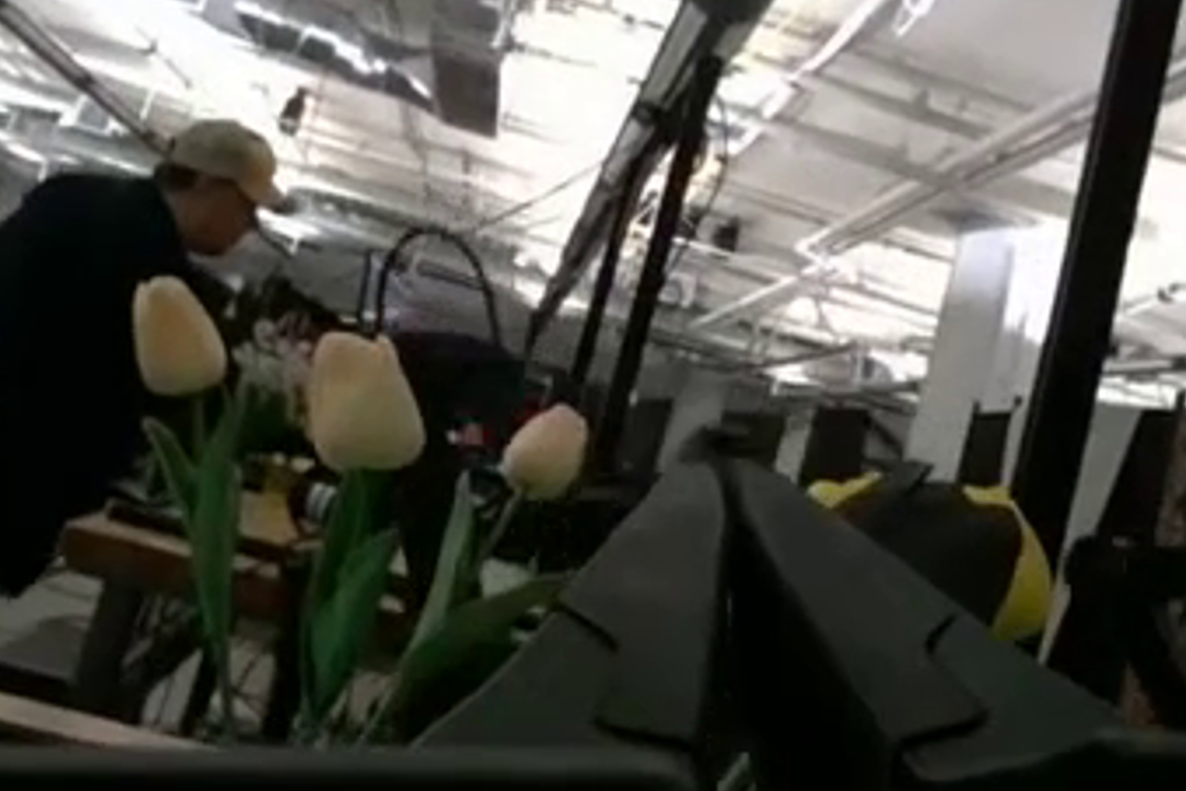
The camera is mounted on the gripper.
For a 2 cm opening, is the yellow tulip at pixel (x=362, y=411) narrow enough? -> No.
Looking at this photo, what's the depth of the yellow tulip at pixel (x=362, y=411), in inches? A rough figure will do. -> 14
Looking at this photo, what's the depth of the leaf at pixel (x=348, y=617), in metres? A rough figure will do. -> 0.39
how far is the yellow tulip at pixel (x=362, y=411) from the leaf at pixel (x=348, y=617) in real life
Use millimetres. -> 77
